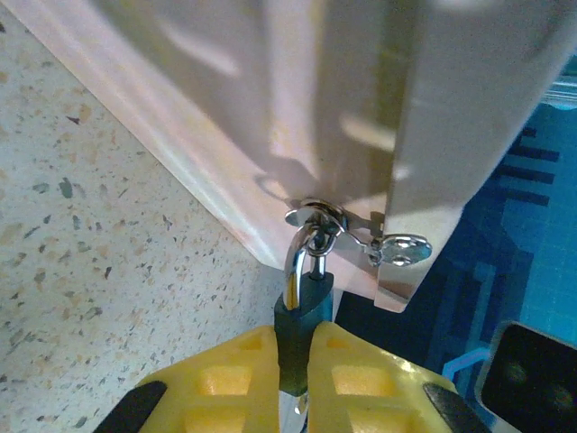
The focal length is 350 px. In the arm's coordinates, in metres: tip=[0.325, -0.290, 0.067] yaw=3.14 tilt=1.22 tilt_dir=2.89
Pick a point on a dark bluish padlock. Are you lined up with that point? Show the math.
Dark bluish padlock: at (305, 304)
Going straight down, the gripper lands at: (127, 283)
Error right in the picture ≈ 0.003 m
Error up in the picture ≈ 0.014 m (measured in the arm's xy plane; from this camera angle, the point appears below the landing spot)
Picture right, in the arm's axes = (cos(yaw), sin(yaw)) = (cos(3.14), sin(3.14)) = (-1.000, 0.002)
Picture up, in the arm's axes = (-sin(yaw), cos(yaw)) = (-0.002, -1.000)
Move = error right · picture right + error up · picture up = 0.003 · (-1.000, 0.002) + 0.014 · (-0.002, -1.000) = (-0.003, -0.014) m
New position = tip + move = (0.325, -0.290) + (-0.003, -0.014) = (0.322, -0.304) m
Length of the move = √((-0.003)² + (-0.014)²) = 0.014 m
Lined up (within 0.02 m)? 0.014 < 0.02, so yes
